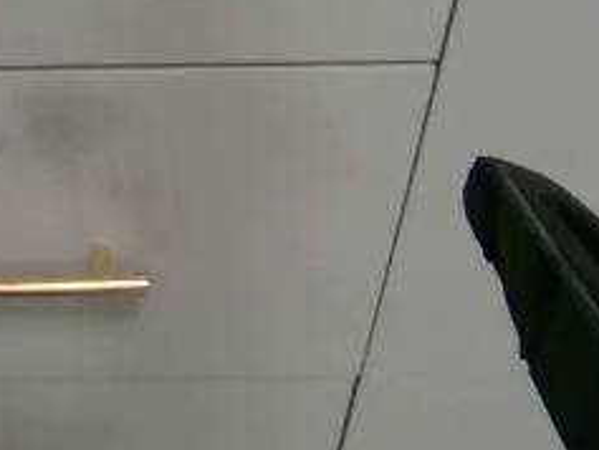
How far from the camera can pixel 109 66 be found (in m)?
0.36

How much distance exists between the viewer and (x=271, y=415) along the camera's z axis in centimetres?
57.3

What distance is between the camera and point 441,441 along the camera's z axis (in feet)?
2.07

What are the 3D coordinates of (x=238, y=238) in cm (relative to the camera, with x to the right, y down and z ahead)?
(-3.4, 0.7, 45.3)

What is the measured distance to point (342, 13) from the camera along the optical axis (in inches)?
14.70

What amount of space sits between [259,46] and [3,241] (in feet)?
0.55

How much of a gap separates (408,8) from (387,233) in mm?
136

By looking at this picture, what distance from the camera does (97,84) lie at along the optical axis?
14.51 inches

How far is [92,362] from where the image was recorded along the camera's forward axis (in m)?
0.50

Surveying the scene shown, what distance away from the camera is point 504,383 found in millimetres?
592

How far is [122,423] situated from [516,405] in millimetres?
266

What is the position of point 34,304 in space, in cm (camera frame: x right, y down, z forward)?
(-15.1, 4.6, 45.6)

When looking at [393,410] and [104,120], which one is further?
[393,410]

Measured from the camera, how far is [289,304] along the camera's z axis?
498 millimetres

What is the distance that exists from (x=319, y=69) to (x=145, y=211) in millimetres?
114

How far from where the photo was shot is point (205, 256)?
0.46 metres

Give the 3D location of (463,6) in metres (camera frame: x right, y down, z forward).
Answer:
(0.068, -0.096, 0.386)

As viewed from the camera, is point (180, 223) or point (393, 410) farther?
point (393, 410)

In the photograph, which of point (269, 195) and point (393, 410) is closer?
point (269, 195)

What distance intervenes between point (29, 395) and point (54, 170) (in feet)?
0.61

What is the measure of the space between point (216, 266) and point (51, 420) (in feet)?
0.57
